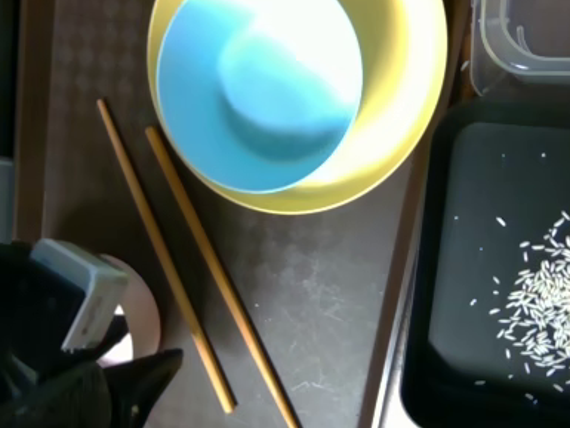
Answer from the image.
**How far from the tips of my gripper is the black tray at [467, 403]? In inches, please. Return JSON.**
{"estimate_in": 9.0}

